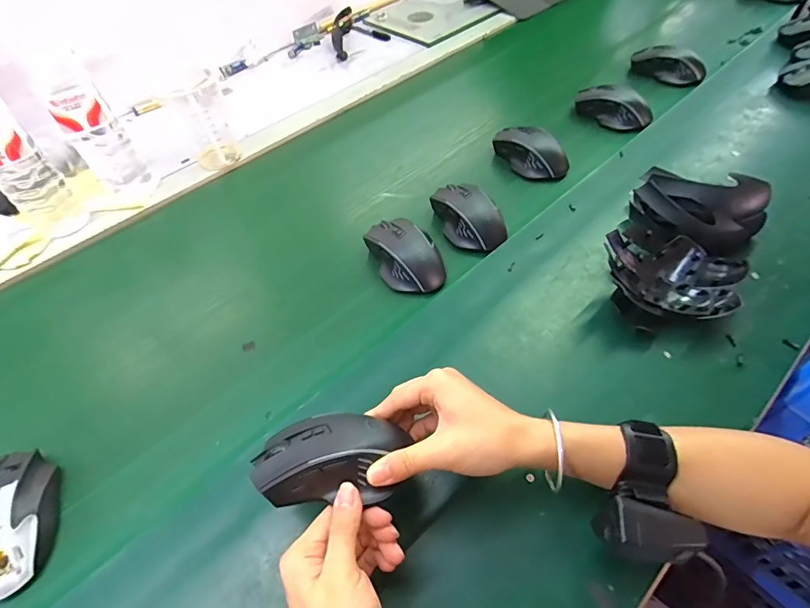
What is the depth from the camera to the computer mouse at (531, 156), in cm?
62.8
